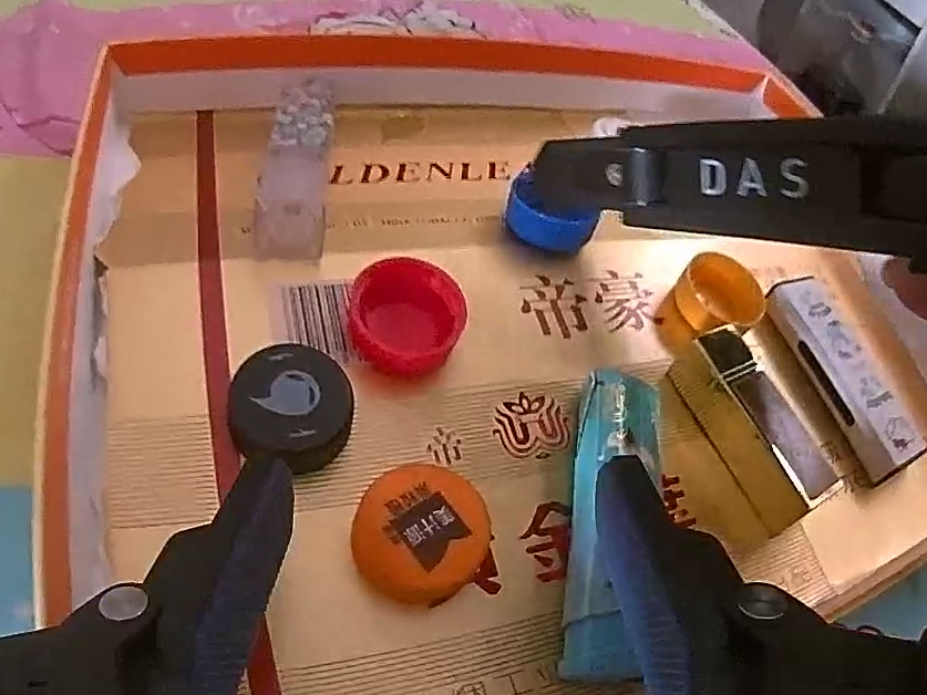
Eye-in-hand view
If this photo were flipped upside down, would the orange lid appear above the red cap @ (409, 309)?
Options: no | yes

yes

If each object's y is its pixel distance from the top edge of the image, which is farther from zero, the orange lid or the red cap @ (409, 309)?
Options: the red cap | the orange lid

the orange lid

